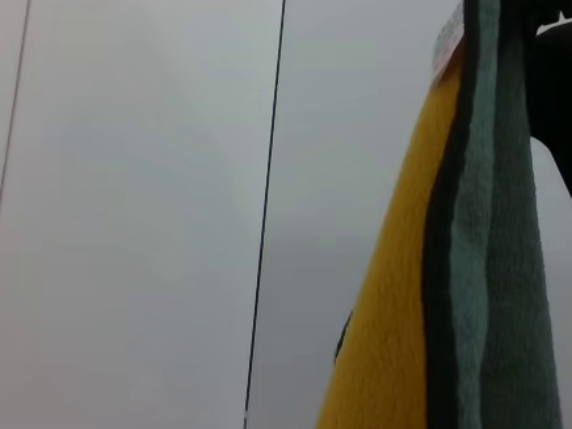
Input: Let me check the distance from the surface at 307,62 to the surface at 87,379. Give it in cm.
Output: 46.9
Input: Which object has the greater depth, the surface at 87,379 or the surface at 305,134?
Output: surface at 305,134
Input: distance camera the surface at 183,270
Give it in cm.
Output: 75.0
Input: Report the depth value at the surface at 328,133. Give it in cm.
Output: 90.4
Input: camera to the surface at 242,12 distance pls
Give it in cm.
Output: 85.1
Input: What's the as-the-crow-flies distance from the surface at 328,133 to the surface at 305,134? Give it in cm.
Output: 2.8
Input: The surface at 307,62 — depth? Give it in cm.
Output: 92.7
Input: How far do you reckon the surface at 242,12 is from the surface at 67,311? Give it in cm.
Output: 40.3
